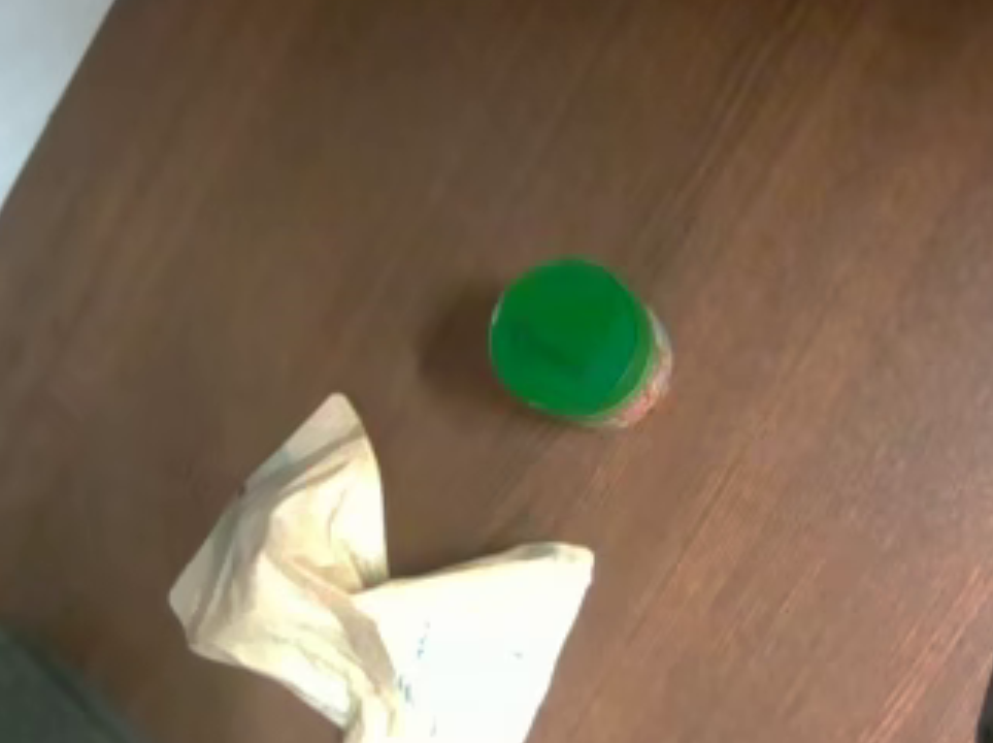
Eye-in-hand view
- sideways move needed to align with the white bag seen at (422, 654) in millimeters?
- Left: 24 millimetres
- If the hand keeps moving straight where it points, how far until the fingertips are level with the white bag in millimeters?
- 280 millimetres
